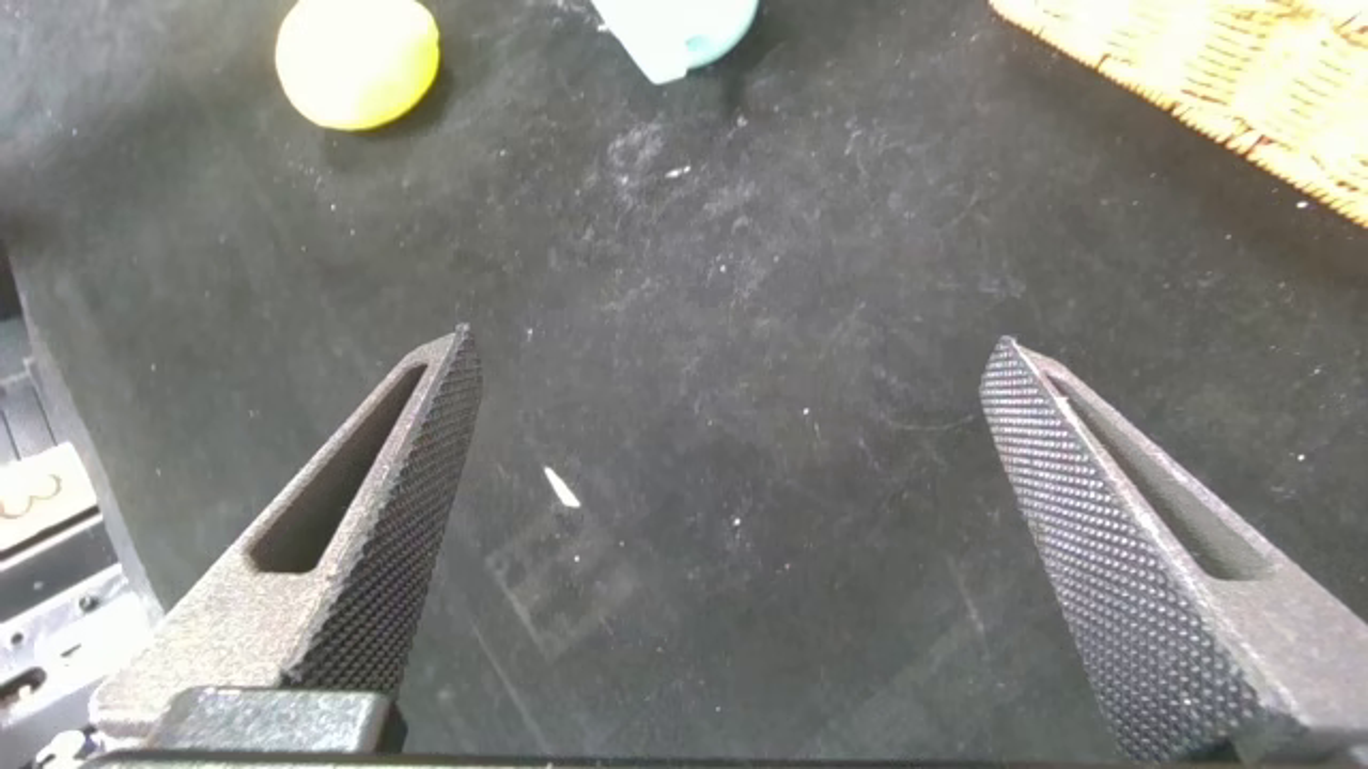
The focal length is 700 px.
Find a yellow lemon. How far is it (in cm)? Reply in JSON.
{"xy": [358, 54], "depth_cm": 33.9}
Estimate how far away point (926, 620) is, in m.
0.235
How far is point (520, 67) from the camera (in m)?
0.360
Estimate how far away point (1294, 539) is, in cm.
21.2
